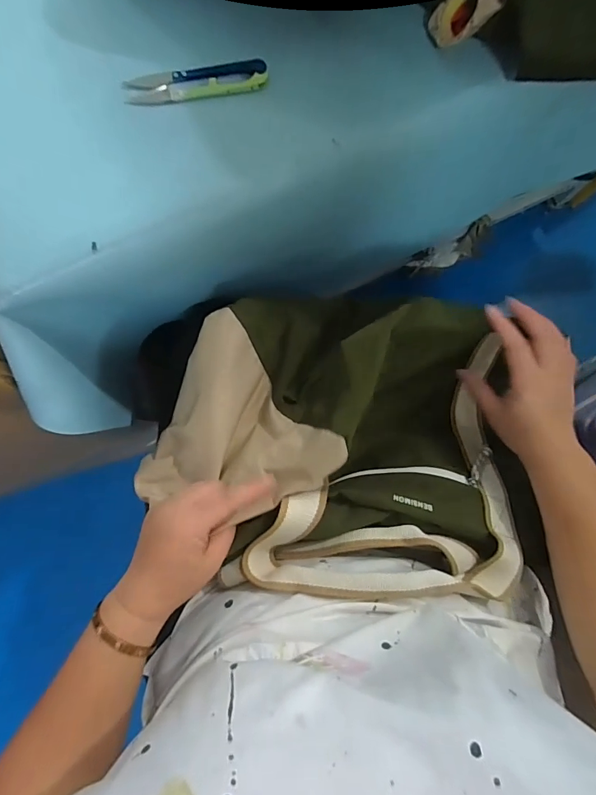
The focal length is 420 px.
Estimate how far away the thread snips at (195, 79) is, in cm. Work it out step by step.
Opposite edges: (126, 94), (267, 73)
Real size ~ 11.8 cm
Apparent size = sqrt((267 - 126)**2 + (94 - 73)**2) = 143 px
Depth = focal length * real size / apparent size = 420 * 11.8 / 143 = 34.7 cm
